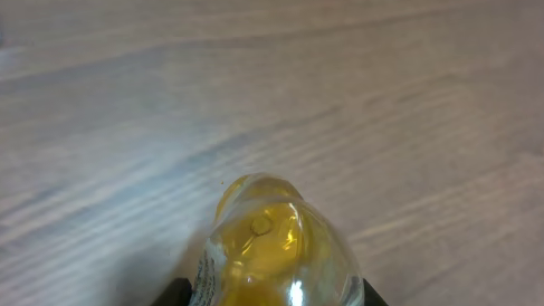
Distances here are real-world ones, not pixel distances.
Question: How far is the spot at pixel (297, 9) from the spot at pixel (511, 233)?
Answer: Looks like 34 centimetres.

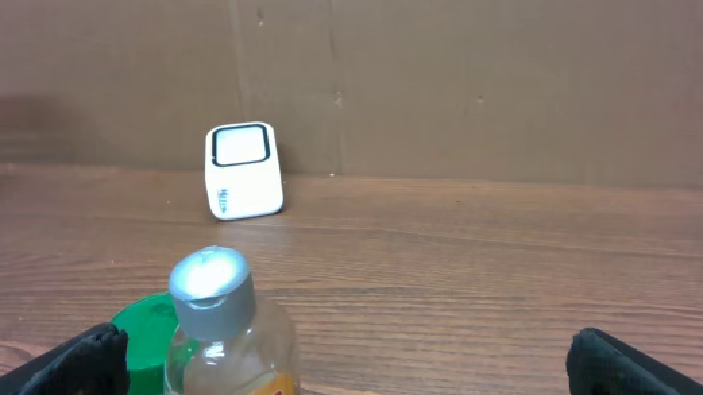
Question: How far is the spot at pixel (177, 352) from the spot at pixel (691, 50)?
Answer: Looks like 60 centimetres.

